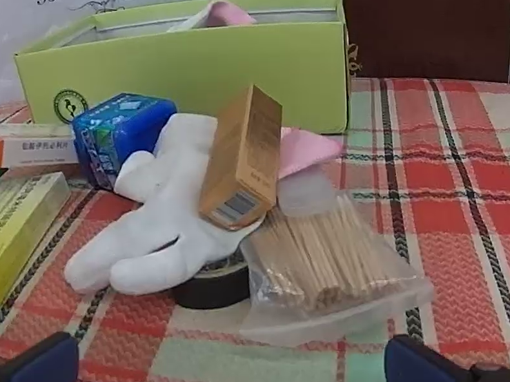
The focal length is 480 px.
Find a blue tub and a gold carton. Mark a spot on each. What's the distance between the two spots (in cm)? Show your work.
Blue tub: at (119, 131), depth: about 28.9 cm
Gold carton: at (245, 157), depth: about 22.8 cm
Difference across the image: about 8.0 cm
Depth difference = 28.9 - 22.8 = 6.1 cm
Distance = sqrt(difference across the image^2 + depth difference^2) = sqrt(8.0^2 + 6.1^2) = 10.1 cm
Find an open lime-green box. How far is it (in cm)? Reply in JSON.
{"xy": [190, 73], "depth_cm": 35.1}
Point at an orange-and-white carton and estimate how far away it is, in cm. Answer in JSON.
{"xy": [16, 147], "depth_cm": 28.6}
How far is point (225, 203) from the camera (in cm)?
22.6
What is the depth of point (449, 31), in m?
0.43
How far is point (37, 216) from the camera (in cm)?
28.4
